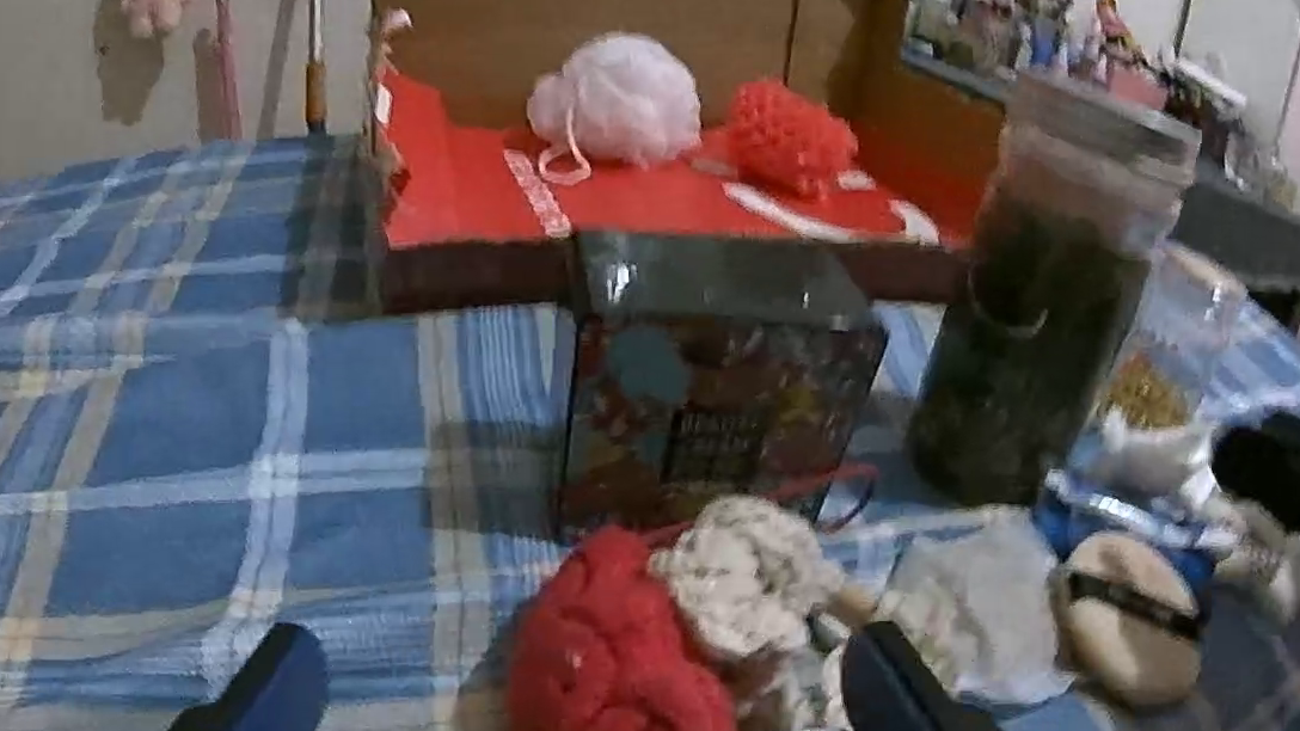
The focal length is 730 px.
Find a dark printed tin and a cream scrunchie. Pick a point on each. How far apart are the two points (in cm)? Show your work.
Dark printed tin: pixel (719, 387), depth ≈ 15.2 cm
Cream scrunchie: pixel (755, 578), depth ≈ 13.1 cm
Offset in the image plane ≈ 3.6 cm
Depth offset = 15.2 - 13.1 = 2.1 cm
Distance = sqrt(offset in the image plane^2 + depth offset^2) = sqrt(3.6^2 + 2.1^2) = 4.2 cm
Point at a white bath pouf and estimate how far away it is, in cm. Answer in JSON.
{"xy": [614, 115], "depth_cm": 37.1}
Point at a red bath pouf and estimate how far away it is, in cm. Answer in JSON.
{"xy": [791, 148], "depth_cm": 37.7}
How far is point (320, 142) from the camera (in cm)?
41.9
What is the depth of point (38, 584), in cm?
14.3
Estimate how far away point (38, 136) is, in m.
1.02
